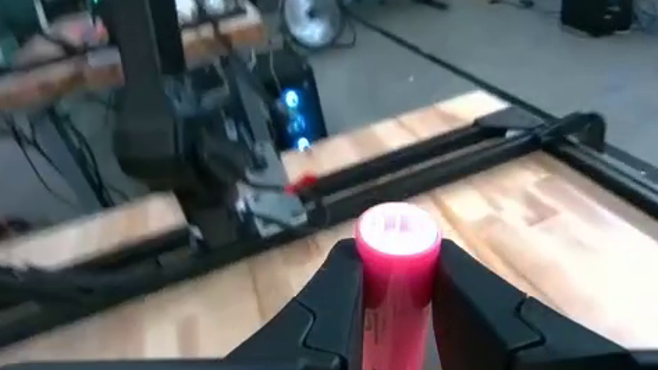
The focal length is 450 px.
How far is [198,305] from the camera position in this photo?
1.361 feet

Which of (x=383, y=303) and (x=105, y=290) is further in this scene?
(x=105, y=290)

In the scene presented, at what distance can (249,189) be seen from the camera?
45.8 cm

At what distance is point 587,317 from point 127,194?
1.500 metres

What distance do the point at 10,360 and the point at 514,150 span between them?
1.730 ft

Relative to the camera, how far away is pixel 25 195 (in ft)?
5.522

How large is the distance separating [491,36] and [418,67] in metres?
0.733

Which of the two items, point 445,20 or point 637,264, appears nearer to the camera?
point 637,264

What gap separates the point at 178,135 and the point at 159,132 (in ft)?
0.053

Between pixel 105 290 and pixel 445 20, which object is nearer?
pixel 105 290

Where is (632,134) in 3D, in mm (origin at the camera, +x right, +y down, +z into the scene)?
(1385, -232, 1969)

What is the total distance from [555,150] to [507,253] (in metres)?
0.167

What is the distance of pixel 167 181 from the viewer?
389 millimetres

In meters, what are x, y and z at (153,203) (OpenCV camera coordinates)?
(-0.218, 0.024, 0.583)

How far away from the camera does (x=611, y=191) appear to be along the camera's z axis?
424mm

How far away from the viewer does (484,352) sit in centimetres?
7.0

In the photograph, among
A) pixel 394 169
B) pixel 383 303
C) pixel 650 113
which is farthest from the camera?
pixel 650 113

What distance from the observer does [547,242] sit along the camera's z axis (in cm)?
38.7

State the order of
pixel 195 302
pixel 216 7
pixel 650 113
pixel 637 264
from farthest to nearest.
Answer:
pixel 650 113, pixel 216 7, pixel 195 302, pixel 637 264

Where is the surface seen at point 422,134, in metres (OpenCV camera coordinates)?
(0.124, -0.067, 0.594)

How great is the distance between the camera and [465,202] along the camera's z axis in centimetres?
45.9

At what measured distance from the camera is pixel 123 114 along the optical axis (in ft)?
1.226

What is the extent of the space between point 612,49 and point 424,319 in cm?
332.6
